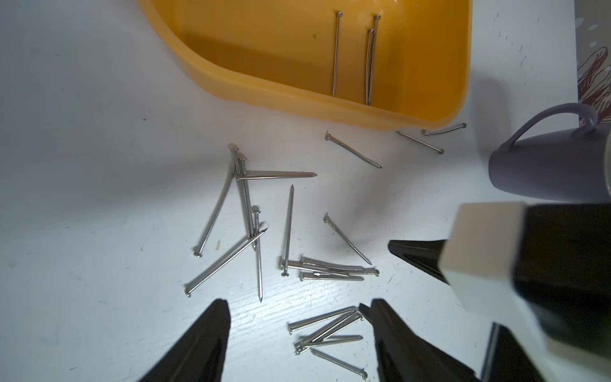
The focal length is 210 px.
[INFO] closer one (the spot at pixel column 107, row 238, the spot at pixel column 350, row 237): the spot at pixel column 107, row 238
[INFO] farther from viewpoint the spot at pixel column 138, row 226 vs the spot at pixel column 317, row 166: the spot at pixel column 317, row 166
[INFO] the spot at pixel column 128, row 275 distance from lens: 5.9 in
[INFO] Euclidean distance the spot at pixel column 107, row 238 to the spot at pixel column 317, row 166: 6.5 in
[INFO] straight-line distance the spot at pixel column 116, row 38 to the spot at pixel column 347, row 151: 7.7 in
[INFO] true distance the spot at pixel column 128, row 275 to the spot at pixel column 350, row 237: 7.3 in
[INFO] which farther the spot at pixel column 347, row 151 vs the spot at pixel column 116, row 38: the spot at pixel column 347, row 151
